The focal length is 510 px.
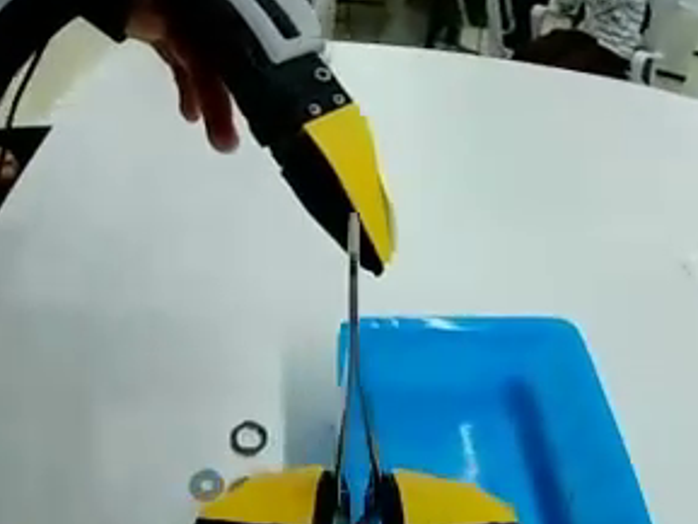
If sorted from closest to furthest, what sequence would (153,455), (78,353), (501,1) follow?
(153,455)
(78,353)
(501,1)

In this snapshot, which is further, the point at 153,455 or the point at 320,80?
the point at 153,455

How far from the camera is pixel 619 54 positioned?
1.722 metres

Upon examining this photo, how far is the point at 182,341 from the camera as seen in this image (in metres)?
0.276

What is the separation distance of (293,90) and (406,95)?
1.454 ft

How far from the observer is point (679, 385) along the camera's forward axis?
0.284 meters

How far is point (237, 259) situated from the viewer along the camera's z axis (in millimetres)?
330

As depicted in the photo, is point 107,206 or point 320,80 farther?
point 107,206

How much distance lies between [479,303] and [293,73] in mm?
222

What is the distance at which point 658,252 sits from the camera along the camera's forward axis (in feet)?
1.282

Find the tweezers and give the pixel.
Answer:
(353, 351)

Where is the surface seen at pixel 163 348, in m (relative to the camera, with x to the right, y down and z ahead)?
(-0.104, 0.049, 0.270)

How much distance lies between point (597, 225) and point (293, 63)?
1.156ft

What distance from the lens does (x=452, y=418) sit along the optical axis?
255 mm

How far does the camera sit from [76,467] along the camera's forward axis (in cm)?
20.8

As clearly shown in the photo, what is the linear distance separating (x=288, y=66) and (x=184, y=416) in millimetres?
179

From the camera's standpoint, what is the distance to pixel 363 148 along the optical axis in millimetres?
149

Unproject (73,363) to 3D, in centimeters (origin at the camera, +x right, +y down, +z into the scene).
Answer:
(-15.4, 5.8, 25.2)
